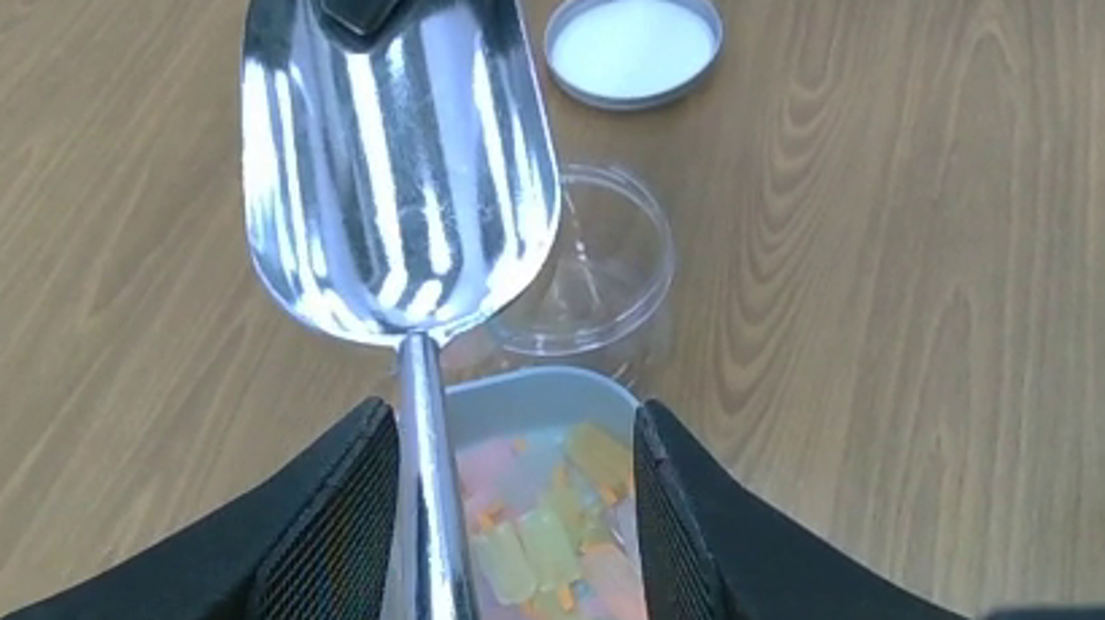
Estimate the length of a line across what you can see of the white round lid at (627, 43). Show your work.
Real size ~ 8.6 cm
Edges: (545, 43), (720, 43)
Apparent size = 720 - 545 = 175 px
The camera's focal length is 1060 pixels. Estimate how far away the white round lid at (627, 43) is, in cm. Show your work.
Distance = focal length * real size / apparent size = 1060 * 8.6 / 175 = 52.1 cm
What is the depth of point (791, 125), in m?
0.475
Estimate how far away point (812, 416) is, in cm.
38.8
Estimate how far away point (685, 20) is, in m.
0.523
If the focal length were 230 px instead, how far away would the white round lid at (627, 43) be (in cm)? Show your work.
Distance = focal length * real size / apparent size = 230 * 8.6 / 175 = 11.3 cm
